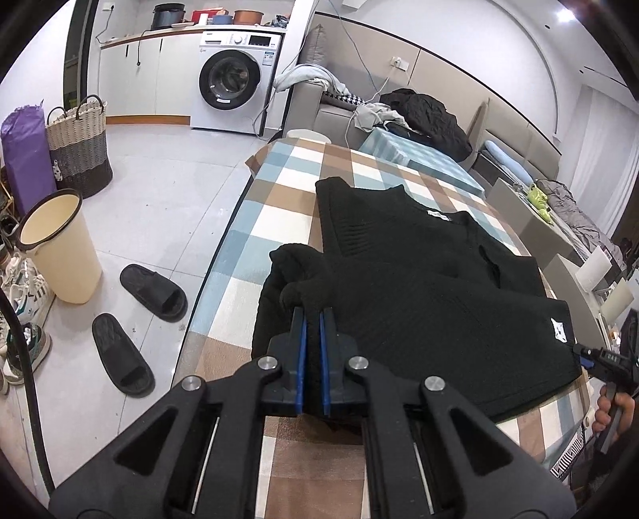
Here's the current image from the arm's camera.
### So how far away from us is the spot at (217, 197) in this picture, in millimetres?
~1232 millimetres

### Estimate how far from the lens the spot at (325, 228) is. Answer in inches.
~11.9 inches

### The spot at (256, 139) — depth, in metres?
~1.939 metres

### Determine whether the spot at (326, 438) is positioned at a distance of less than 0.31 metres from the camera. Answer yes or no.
Yes

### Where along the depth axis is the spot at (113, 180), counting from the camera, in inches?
~44.9 inches

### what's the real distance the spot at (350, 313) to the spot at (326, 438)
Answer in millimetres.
~102 millimetres

